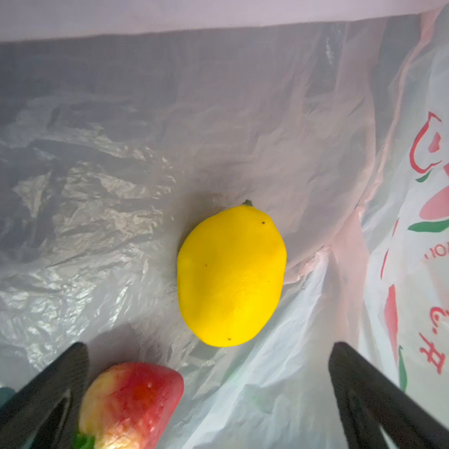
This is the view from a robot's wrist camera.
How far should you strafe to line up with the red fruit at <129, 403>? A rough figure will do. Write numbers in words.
Forty-two millimetres to the left.

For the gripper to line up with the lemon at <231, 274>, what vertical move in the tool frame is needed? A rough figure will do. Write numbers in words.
Three millimetres up.

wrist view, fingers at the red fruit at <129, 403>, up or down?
Down.

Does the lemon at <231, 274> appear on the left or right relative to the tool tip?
Right.

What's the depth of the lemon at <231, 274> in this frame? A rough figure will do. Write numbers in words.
One hundred thirty-three millimetres.

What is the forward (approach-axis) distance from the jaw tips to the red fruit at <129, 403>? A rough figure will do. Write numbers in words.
Fifteen millimetres.

